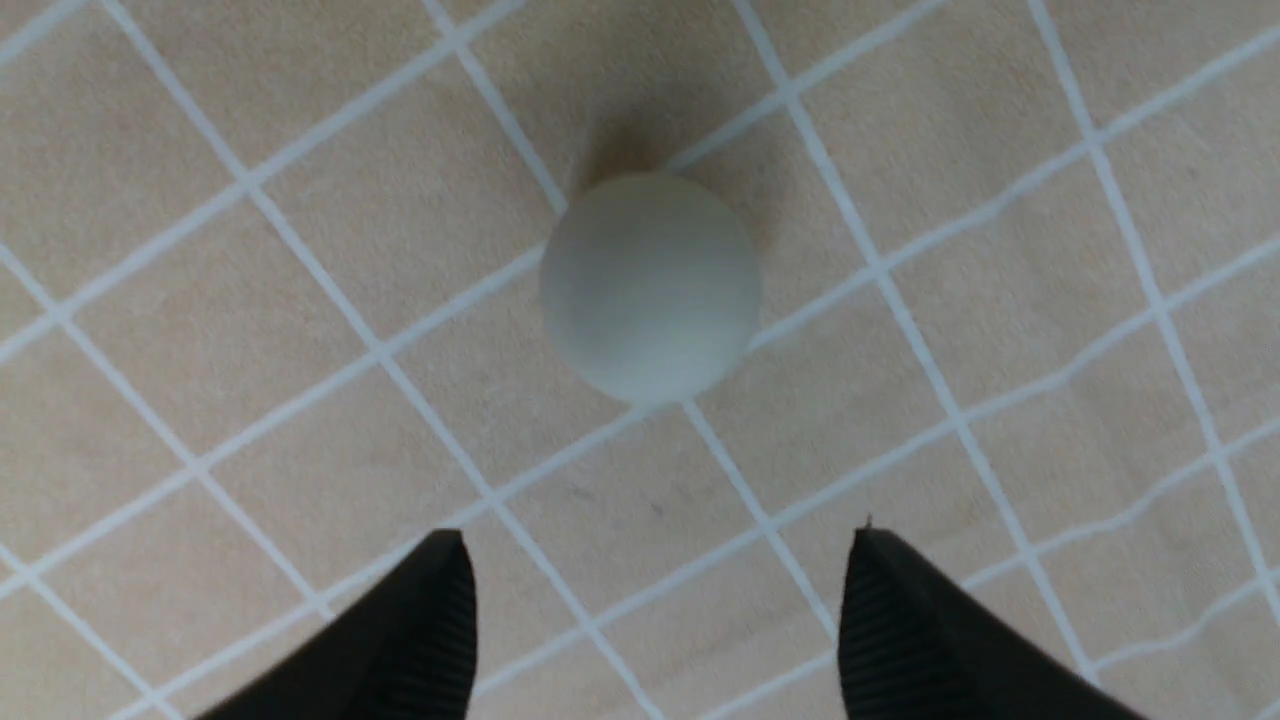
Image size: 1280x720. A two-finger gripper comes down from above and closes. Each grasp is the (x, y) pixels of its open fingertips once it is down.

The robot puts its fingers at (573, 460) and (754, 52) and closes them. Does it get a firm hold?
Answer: Yes

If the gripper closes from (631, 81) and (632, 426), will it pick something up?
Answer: Yes

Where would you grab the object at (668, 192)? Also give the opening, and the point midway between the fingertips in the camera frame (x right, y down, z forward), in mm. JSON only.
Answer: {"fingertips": [[491, 304], [801, 230]], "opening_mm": 60, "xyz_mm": [0, -20, 171]}

